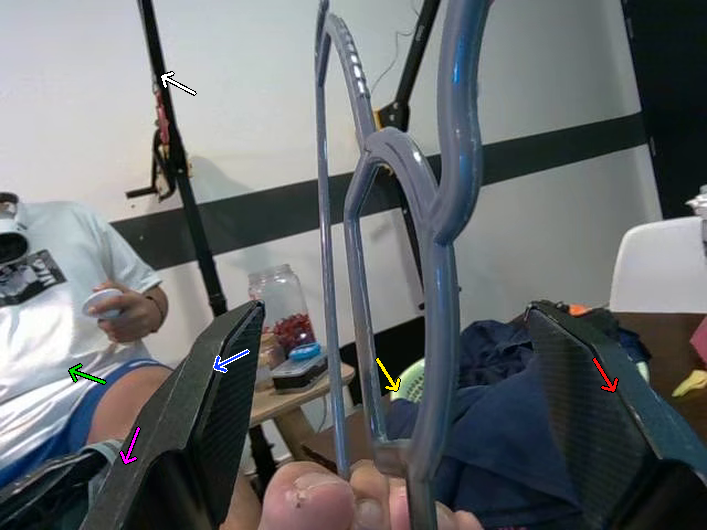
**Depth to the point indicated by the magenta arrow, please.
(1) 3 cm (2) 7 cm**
2

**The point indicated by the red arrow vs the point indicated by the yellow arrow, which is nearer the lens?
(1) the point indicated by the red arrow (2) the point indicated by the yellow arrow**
1

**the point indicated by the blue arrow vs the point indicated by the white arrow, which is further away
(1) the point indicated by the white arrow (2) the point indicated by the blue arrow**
1

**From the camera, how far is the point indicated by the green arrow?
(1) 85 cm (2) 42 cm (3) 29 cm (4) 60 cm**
1

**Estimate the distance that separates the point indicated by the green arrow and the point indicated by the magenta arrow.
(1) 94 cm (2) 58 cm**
1

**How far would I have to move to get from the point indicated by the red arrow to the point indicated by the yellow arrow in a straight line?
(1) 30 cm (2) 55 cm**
2

